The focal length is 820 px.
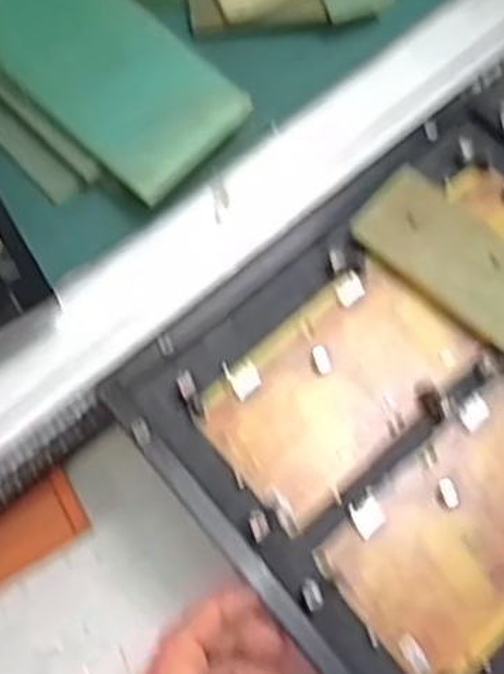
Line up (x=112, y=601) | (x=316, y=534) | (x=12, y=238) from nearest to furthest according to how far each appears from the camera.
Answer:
(x=12, y=238) < (x=316, y=534) < (x=112, y=601)

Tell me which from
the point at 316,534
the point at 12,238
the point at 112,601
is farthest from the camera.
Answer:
the point at 112,601

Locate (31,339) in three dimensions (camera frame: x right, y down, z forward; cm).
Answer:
(-11.0, 0.1, 40.8)

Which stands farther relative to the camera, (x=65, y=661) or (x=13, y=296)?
(x=65, y=661)

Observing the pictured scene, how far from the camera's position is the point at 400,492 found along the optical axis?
1.311 ft

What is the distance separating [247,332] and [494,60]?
8.97 inches

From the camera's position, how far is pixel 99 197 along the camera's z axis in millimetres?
435

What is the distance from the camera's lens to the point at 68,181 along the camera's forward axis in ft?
1.414

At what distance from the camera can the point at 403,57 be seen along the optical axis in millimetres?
474

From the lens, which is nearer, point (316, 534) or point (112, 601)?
point (316, 534)

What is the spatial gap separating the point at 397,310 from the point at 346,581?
0.131 m

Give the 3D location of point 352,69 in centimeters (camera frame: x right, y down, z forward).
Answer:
(5.9, -15.6, 47.0)

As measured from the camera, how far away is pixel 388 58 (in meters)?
0.474

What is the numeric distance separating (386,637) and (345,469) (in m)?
0.071

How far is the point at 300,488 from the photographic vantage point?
39.9cm

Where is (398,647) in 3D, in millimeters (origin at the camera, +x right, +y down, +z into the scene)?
(61, 129, 377)

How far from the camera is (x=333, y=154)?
0.448 m

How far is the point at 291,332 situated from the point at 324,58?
16.9 centimetres

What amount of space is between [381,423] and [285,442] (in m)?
0.047

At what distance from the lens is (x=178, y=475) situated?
390mm

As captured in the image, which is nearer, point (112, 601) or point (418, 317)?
point (418, 317)

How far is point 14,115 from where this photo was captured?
43.3 centimetres

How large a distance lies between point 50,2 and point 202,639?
12.53 inches
